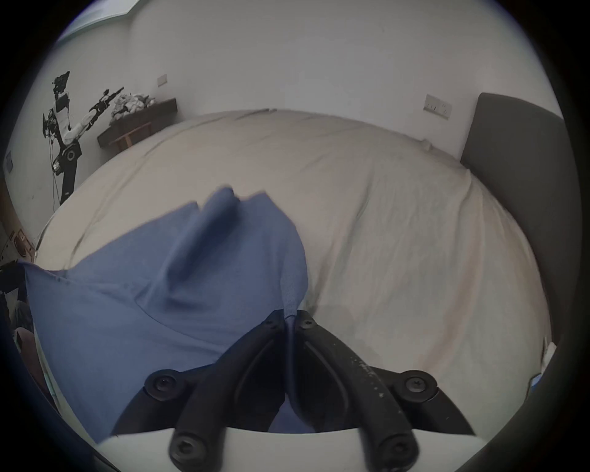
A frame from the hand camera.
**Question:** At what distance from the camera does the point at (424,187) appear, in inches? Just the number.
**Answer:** 13.0

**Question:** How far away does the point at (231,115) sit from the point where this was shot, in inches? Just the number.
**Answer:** 33.7

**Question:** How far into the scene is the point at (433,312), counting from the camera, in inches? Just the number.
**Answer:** 5.6

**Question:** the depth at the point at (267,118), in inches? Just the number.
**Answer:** 29.3

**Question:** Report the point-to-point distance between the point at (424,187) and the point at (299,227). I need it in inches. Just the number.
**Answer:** 13.3

